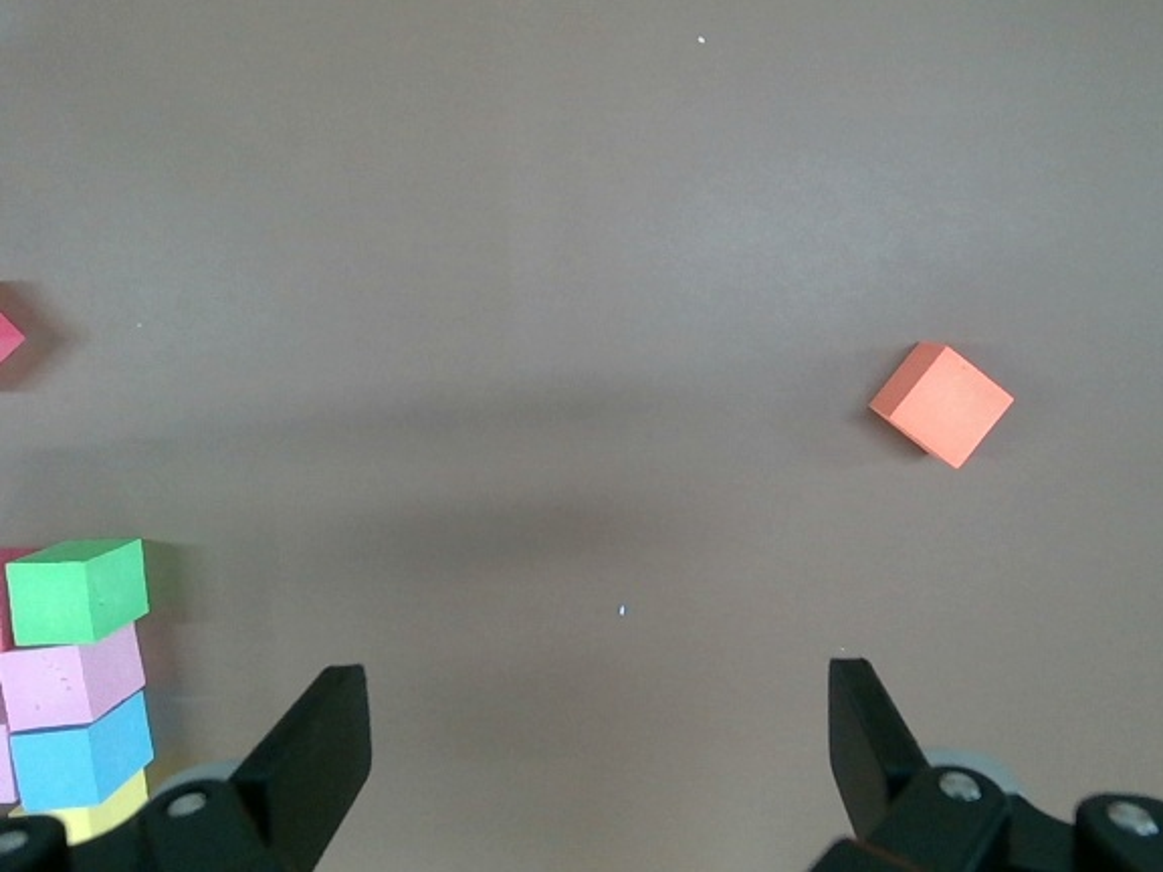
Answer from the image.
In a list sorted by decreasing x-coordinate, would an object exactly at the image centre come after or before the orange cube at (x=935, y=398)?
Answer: After
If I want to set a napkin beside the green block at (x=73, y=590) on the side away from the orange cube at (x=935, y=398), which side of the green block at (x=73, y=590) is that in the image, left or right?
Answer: Left
